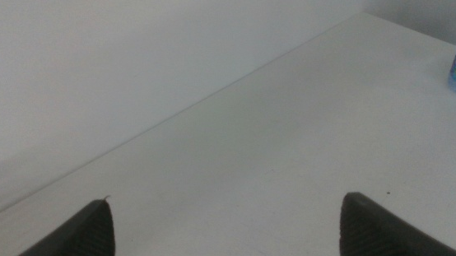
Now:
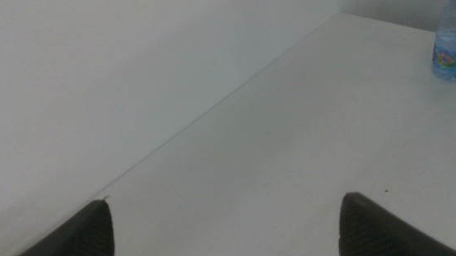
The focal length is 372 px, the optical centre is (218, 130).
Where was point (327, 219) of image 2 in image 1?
[326, 211]
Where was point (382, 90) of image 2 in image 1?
[396, 94]
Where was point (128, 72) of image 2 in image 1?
[149, 40]
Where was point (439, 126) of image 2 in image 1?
[448, 137]
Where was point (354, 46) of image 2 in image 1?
[373, 47]
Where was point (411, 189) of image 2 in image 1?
[413, 194]
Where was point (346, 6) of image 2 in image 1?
[370, 6]
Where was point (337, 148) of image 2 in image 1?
[344, 145]
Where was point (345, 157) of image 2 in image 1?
[351, 155]
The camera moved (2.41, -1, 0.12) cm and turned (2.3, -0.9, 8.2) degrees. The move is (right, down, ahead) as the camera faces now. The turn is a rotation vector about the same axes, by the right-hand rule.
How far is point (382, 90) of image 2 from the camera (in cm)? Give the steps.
Match in image 1: (396, 94)
Lens distortion: small
Corrected for the turn = (396, 94) rotated by (-2.3, 0.9, -8.2) degrees = (396, 83)
Shift in x = 396 - 382 = 14 px
Pixels from centre = 396 - 218 = 178 px
Depth = (focal length · move right - pixels from centre · move ahead) / shift = (372 · 2.41 - 178 · 0.12) / 14 = (896.52 - 21.36) / 14 = 875.16 / 14 = 62.5 cm
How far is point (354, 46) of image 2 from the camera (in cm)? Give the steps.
Match in image 1: (373, 47)
Lens distortion: small
Corrected for the turn = (373, 47) rotated by (-2.3, 0.9, -8.2) degrees = (366, 40)
Shift in x = 366 - 354 = 12 px
Pixels from centre = 366 - 218 = 148 px
Depth = (focal length · move right - pixels from centre · move ahead) / shift = (372 · 2.41 - 148 · 0.12) / 12 = (896.52 - 17.76) / 12 = 878.76 / 12 = 73.2 cm
